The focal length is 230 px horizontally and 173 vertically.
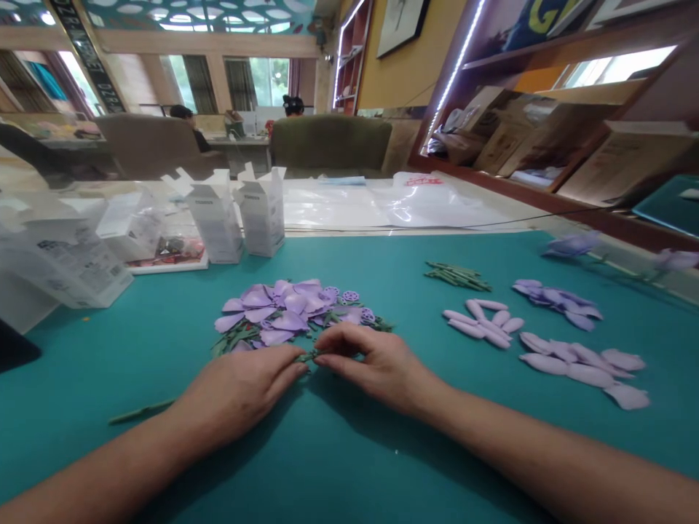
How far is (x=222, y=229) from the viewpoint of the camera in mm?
369

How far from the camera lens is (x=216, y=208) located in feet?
1.11

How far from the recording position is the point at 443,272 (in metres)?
0.49

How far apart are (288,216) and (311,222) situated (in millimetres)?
84

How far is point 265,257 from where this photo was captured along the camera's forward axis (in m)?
0.47

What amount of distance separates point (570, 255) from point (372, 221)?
1.462ft

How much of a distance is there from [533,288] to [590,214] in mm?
405

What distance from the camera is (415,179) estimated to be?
1050 millimetres

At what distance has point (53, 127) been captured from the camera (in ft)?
8.31

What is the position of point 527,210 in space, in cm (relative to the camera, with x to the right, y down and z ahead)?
(50.9, -20.2, 80.3)

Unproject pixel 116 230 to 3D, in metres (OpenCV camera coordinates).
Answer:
(-0.419, -0.077, 0.337)

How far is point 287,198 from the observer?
32.27 inches

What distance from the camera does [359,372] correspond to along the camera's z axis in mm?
211

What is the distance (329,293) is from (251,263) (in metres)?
0.20

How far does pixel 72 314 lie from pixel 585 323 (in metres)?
0.81

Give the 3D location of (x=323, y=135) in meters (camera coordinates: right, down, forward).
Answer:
(-0.163, -0.965, 1.314)

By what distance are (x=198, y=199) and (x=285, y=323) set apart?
0.941ft

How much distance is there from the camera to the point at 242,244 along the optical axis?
48.1cm
